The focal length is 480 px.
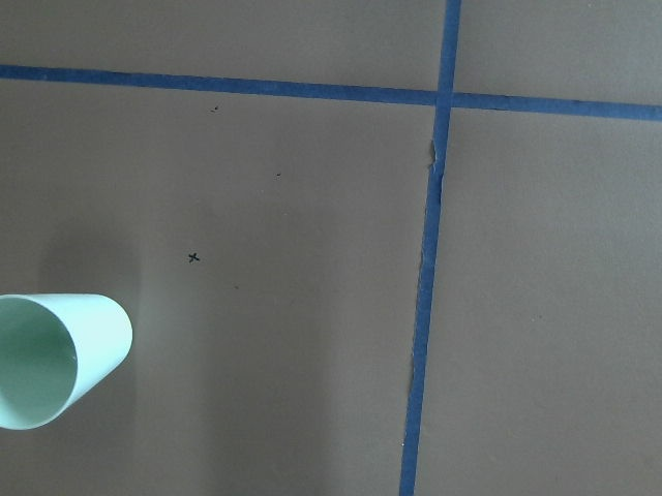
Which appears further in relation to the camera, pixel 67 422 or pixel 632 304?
pixel 67 422

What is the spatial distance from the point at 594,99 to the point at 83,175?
35.6 centimetres

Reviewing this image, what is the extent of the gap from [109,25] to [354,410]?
0.323 metres

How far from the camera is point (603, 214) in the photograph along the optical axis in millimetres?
318

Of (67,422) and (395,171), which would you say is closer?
(395,171)

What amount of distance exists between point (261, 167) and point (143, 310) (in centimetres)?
13.2

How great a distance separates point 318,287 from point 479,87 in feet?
0.572

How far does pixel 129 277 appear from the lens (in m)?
0.342

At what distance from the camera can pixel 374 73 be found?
326 mm

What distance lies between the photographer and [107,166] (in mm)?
342

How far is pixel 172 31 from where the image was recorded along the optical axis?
1.103 ft

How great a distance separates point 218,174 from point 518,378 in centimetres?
25.0

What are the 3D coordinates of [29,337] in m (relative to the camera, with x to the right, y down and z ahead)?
(-0.201, 0.061, 0.317)

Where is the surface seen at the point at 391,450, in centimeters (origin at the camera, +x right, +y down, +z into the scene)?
(4.1, 14.1, 33.1)

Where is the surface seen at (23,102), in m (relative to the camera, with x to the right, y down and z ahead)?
(-0.224, -0.104, 0.345)

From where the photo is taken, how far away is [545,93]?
0.318 m

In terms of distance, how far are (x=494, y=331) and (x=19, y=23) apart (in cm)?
40.3

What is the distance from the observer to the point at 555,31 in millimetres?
317

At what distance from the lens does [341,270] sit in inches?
13.03

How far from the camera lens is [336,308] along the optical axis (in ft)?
1.088
